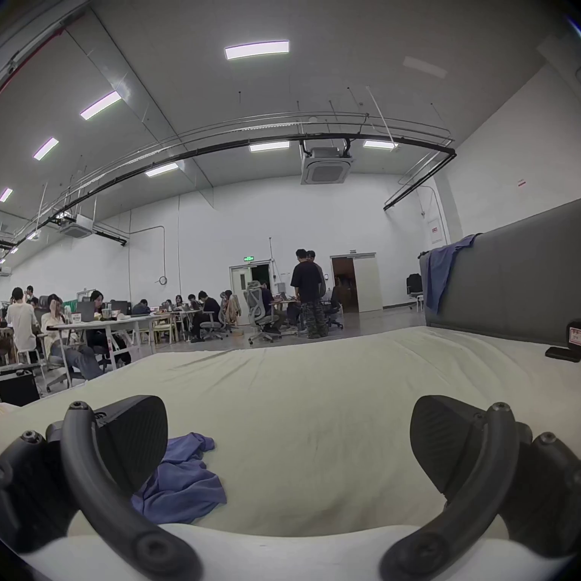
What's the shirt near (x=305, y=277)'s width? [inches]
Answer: 20.5
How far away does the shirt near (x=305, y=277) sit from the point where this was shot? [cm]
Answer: 379.0
